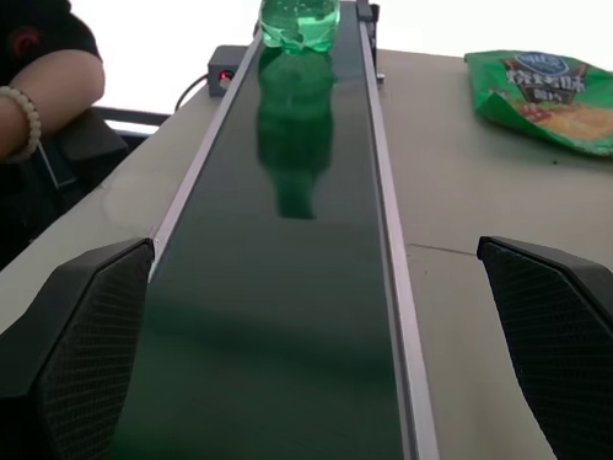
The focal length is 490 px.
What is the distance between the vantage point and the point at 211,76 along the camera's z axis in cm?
46.1

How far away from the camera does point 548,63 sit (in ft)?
1.61

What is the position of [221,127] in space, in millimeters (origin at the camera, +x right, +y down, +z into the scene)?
(-46, -56, 261)

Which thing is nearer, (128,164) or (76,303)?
(76,303)

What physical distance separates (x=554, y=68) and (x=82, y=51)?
55.0 cm

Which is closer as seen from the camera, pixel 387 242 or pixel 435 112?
pixel 387 242

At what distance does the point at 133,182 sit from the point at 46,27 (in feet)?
1.23

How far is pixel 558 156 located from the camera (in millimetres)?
395

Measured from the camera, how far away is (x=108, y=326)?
2.97 inches

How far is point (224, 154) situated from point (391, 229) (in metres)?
0.09

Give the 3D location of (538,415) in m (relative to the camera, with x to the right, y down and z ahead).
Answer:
(0.039, 0.031, 0.086)

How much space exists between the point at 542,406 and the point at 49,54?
25.43 inches

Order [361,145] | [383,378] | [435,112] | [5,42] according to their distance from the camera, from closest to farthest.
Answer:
[383,378] → [361,145] → [435,112] → [5,42]

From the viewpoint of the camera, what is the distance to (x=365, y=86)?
318 millimetres

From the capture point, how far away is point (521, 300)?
0.298 ft

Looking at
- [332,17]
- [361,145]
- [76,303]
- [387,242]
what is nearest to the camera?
[76,303]

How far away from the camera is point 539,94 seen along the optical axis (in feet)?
1.49

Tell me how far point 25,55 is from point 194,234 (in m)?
0.53

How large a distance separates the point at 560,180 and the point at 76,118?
519 millimetres

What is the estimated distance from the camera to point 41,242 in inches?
11.68

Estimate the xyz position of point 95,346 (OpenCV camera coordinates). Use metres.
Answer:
(-0.031, 0.017, 0.070)

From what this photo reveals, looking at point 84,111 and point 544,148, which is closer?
point 544,148

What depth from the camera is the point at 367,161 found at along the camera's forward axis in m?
0.24
